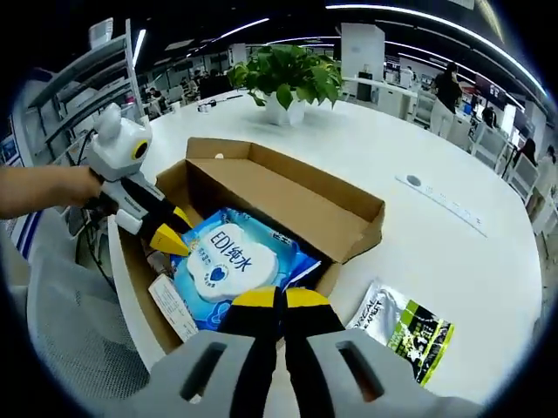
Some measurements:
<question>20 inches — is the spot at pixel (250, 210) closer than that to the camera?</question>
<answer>Yes</answer>
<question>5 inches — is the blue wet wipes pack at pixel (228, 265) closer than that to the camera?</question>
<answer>No</answer>
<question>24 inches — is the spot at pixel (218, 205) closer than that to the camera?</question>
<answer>Yes</answer>
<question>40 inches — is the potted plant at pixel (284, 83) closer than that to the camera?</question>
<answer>Yes</answer>
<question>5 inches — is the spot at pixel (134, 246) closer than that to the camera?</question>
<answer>No</answer>
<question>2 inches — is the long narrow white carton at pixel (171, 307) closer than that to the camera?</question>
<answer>No</answer>
